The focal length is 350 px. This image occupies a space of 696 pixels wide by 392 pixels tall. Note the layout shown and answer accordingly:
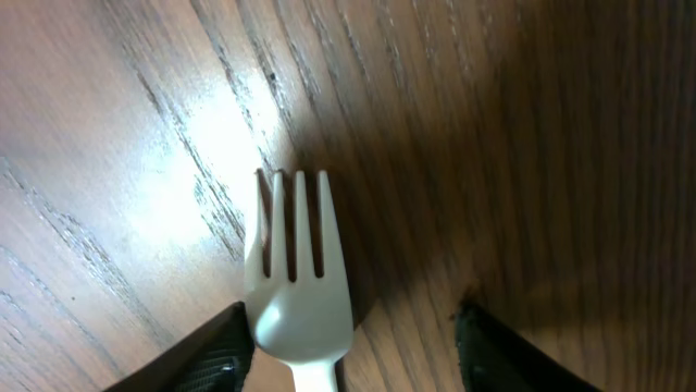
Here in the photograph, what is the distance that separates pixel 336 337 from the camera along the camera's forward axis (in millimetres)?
86

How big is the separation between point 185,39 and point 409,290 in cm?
7.8

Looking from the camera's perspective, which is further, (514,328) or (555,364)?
(514,328)

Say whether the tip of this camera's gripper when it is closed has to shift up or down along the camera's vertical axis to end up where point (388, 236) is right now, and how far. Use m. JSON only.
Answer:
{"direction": "up", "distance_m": 0.024}

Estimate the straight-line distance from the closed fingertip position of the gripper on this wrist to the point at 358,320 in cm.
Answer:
0.5

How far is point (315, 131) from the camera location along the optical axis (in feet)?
0.250

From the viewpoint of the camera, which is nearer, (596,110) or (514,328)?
(596,110)

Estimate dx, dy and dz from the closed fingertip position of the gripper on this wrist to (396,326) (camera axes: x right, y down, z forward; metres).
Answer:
(0.014, 0.003, 0.004)

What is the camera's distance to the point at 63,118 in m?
0.079

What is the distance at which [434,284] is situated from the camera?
92 mm

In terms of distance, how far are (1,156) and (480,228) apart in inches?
4.55

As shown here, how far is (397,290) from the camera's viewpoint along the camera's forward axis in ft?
0.307

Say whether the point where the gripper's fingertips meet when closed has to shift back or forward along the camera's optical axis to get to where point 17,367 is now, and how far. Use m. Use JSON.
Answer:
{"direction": "forward", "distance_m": 0.023}

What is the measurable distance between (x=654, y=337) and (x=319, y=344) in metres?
0.090

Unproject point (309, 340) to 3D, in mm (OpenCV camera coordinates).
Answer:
(-10, 35, 85)

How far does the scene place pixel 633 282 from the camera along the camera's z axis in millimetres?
88

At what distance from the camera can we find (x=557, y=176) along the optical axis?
0.253ft

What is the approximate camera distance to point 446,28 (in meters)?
0.066

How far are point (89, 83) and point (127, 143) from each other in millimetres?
14

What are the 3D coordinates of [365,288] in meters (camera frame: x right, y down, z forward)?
(0.004, 0.024, 0.094)

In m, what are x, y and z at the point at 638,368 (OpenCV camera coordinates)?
(0.082, 0.049, 0.100)

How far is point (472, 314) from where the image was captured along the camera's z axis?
3.33 inches

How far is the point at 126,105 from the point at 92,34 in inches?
0.57

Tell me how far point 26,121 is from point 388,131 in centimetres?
8.2

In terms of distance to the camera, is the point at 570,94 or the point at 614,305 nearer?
the point at 570,94
